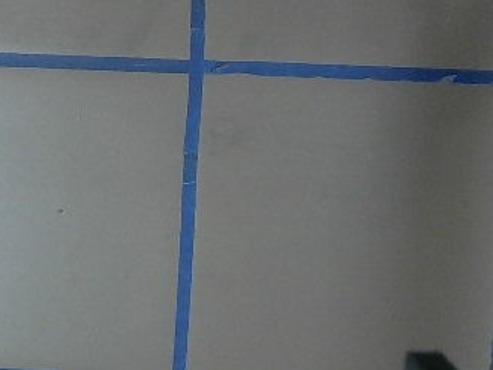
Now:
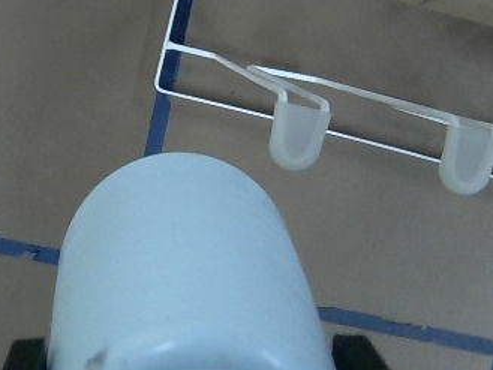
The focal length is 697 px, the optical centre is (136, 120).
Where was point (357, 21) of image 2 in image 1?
out of view
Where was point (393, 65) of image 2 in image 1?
out of view
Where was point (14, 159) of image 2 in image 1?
out of view
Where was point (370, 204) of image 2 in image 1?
out of view
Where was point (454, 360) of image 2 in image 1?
out of view
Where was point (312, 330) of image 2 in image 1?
out of view
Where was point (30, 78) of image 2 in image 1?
out of view
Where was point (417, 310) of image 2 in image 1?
out of view
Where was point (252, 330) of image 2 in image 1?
out of view
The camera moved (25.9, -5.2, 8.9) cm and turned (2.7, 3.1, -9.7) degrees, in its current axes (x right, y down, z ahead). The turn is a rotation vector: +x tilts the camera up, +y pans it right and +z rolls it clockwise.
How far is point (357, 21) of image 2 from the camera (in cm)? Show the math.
Same point in image 1: out of view, so can't triangulate
Depth by eye ≈ 40.6 cm
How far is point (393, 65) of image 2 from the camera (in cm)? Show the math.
Same point in image 1: out of view, so can't triangulate
Depth by eye ≈ 40.9 cm
